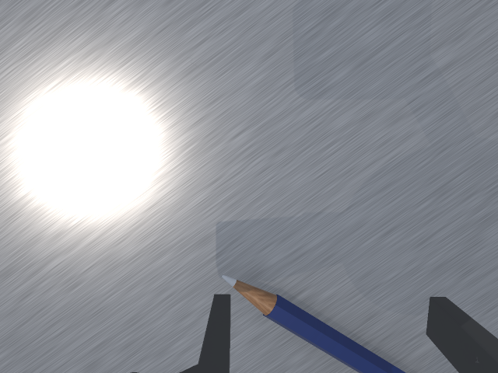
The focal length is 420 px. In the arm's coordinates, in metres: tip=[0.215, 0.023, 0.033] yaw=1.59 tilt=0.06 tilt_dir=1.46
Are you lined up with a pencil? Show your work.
Pencil: pixel (313, 329)
Where the gripper would land: (304, 272)
Offset right in the image: about 0.003 m
Offset up in the image: about -0.020 m
Image right, in the arm's axes = (cos(yaw), sin(yaw)) = (cos(1.59), sin(1.59)) = (-0.019, 1.000)
Image up, in the arm's axes = (-sin(yaw), cos(yaw)) = (-1.000, -0.019)
Move = offset right * image right + offset up * image up = 0.003 * (-0.019, 1.000) + (-0.020) * (-1.000, -0.019) = (0.020, 0.003) m
New position = tip + move = (0.215, 0.023) + (0.020, 0.003) = (0.235, 0.026) m
Distance to move = sqrt(0.020^2 + 0.003^2) = 0.02022 m
Lined up (within 0.02 m)? 0.02022 >= 0.02, so no
